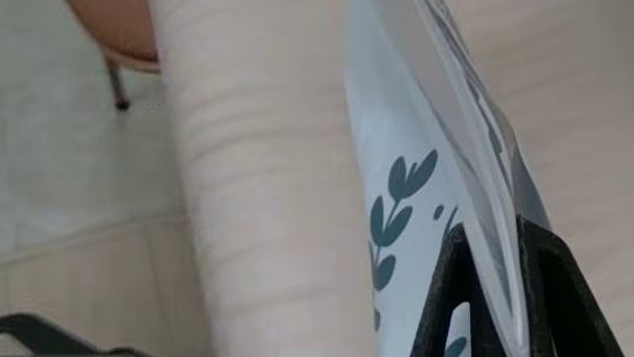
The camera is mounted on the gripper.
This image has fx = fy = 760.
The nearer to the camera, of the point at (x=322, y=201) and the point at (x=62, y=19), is the point at (x=322, y=201).
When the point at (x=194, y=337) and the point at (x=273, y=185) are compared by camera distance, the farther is the point at (x=194, y=337).
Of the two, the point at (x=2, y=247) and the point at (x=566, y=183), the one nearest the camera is the point at (x=566, y=183).
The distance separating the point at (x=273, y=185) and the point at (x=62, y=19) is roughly 53.9 inches.
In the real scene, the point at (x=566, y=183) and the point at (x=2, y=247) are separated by 44.7 inches, point to point.
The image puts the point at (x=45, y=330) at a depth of 34.5 inches.
